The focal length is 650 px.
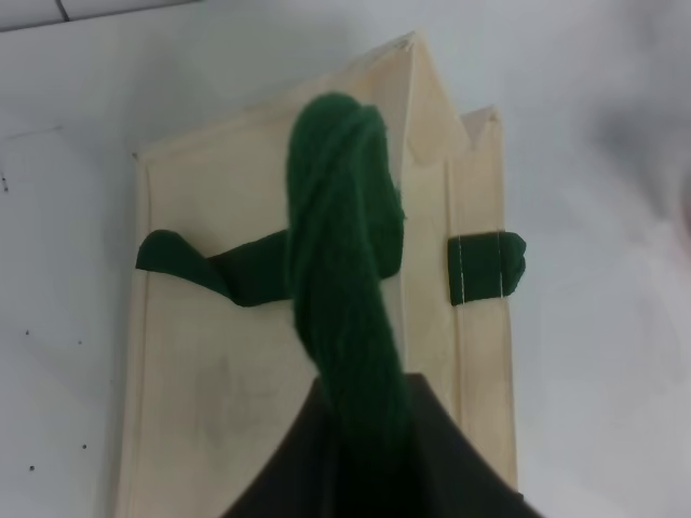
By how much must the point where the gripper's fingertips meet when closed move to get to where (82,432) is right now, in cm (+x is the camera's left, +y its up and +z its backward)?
(16.8, -7.4, -28.2)

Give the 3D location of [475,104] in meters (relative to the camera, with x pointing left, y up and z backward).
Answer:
(-0.090, 0.115, -0.477)

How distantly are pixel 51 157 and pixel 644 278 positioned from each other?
417 mm

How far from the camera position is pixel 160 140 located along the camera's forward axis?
44.2 centimetres

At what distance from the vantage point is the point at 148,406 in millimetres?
404

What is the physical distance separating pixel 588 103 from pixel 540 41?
5.8 cm

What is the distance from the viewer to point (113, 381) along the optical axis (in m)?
0.412

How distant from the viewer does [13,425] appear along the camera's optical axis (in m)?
0.412

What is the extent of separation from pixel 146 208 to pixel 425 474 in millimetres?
376

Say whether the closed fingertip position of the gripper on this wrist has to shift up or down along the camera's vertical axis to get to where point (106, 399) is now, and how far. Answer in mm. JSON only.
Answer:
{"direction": "down", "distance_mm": 55}

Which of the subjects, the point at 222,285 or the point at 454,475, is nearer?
the point at 454,475

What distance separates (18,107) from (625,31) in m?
0.441

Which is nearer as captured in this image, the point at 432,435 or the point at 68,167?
the point at 432,435

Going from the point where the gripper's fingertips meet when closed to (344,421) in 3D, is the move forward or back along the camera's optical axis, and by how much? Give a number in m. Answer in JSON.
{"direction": "back", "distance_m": 0.026}

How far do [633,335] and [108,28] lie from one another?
423mm

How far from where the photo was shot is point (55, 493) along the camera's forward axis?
1.322ft

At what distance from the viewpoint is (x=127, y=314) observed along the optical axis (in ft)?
1.375

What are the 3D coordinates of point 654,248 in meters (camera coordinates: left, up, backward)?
(-0.221, 0.010, -0.481)

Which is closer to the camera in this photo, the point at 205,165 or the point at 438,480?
the point at 438,480

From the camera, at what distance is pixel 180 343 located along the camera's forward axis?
39.7 centimetres

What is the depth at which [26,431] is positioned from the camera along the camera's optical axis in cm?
41.0

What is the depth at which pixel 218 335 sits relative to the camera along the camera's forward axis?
385mm

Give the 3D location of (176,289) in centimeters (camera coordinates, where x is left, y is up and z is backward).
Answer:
(10.7, -1.6, -40.3)

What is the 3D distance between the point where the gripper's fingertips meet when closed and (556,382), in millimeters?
356

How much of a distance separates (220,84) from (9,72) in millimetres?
138
